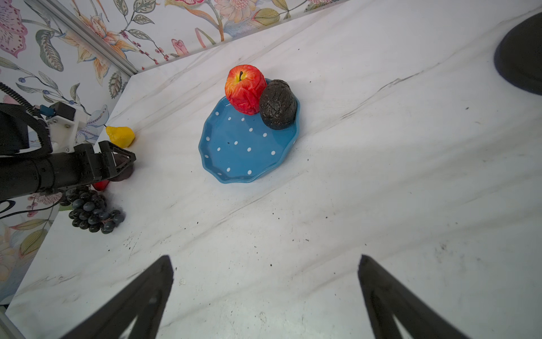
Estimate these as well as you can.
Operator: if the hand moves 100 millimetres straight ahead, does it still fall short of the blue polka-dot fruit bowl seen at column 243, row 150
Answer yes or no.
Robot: Yes
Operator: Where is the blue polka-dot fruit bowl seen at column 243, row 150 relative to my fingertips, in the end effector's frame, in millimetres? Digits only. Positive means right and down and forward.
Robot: (-39, 41, 241)
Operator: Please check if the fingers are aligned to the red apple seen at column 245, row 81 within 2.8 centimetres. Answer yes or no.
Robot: No
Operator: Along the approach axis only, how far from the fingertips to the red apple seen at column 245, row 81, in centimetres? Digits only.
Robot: 25.8
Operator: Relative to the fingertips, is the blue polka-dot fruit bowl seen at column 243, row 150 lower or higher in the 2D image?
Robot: Higher
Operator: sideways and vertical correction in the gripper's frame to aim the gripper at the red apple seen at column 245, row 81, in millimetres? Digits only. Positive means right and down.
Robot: (-33, -60)
